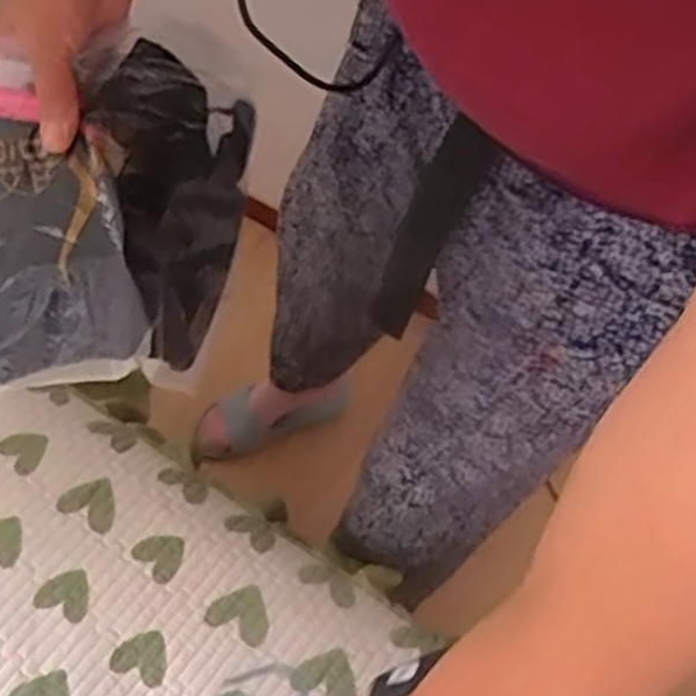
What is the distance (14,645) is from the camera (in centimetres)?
63.8

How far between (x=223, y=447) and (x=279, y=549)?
53.0 cm

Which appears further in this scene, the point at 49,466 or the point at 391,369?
the point at 391,369

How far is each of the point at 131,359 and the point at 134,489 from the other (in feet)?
0.914

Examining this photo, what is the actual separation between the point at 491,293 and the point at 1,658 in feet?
1.510

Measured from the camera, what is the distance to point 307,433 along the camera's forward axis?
4.130ft

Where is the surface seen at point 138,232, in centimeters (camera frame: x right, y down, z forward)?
(-12.2, -6.6, 49.9)

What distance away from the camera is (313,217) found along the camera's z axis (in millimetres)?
886

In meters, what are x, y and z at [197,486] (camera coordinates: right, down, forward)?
(-0.135, 0.125, 0.764)

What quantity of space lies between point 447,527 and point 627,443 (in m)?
0.535

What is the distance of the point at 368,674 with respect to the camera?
2.237 feet

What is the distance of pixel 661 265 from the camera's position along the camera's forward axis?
54.2cm

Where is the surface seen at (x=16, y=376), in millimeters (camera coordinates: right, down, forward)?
(-207, 17, 518)

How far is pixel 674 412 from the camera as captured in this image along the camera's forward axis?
0.248 m

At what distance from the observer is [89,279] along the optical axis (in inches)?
19.30

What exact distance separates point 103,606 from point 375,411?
643 millimetres

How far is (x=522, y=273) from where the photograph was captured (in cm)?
60.1

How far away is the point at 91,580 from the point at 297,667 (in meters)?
0.183

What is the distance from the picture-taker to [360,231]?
87.5 centimetres
